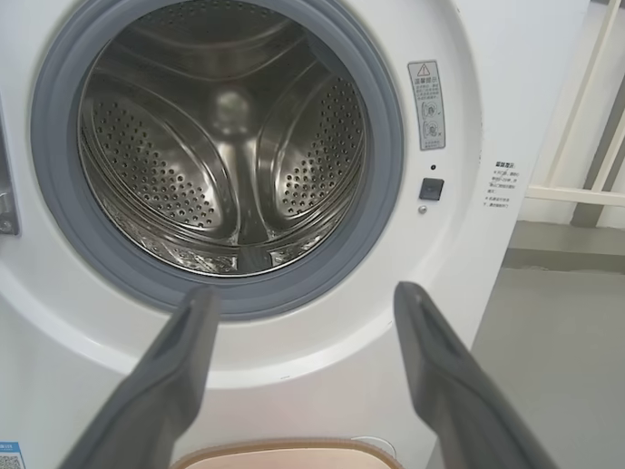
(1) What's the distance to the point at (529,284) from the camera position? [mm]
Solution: 1373 mm.
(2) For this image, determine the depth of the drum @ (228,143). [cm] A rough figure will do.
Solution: 77 cm.
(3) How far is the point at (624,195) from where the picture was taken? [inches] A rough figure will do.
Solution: 64 in.
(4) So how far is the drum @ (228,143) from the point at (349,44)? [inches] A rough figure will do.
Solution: 17 in.
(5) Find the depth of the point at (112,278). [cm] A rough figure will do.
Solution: 44 cm.
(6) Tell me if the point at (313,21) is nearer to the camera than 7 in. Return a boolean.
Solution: False
